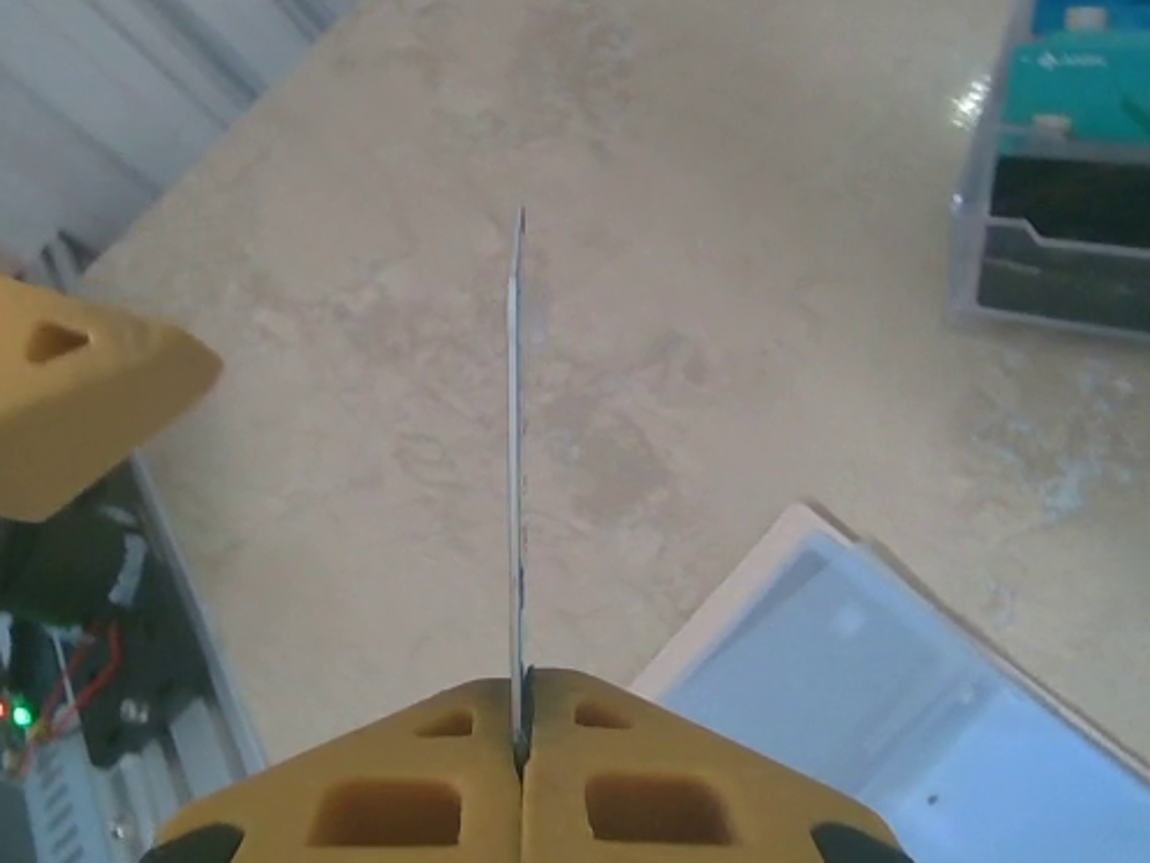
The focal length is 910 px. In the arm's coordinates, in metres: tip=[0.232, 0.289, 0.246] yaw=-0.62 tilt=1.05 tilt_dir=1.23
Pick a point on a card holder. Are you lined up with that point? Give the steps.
Card holder: at (945, 729)
Spot straight below the gripper: (875, 846)
Gap right in the image ≈ 0.027 m
Gap up in the image ≈ 0.031 m
Image right, in the arm's axes = (cos(yaw), sin(yaw)) = (cos(-0.62), sin(-0.62)) = (0.814, -0.581)
Image up, in the arm's axes = (-sin(yaw), cos(yaw)) = (0.581, 0.814)
Move = gap right × image right + gap up × image up = 0.027 × (0.814, -0.581) + 0.031 × (0.581, 0.814) = (0.040, 0.010) m
Goal = tip + move = (0.232, 0.289) + (0.040, 0.010) = (0.272, 0.299) m
Length of the move = √(0.040² + 0.010²) = 0.041 m
Lined up (within 0.02 m)? 0.041 ≥ 0.02, so no
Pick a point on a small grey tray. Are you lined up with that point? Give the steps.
Small grey tray: at (1141, 128)
Spot straight below the gripper: (875, 846)
Gap right in the image ≈ 0.125 m
Gap up in the image ≈ 0.200 m
Image right, in the arm's axes = (cos(yaw), sin(yaw)) = (cos(-0.62), sin(-0.62)) = (0.814, -0.581)
Image up, in the arm's axes = (-sin(yaw), cos(yaw)) = (0.581, 0.814)
Move = gap right × image right + gap up × image up = 0.125 × (0.814, -0.581) + 0.200 × (0.581, 0.814) = (0.218, 0.090) m
Goal = tip + move = (0.232, 0.289) + (0.218, 0.090) = (0.450, 0.379) m
Length of the move = √(0.218² + 0.090²) = 0.236 m
Lined up (within 0.02 m)? 0.236 ≥ 0.02, so no
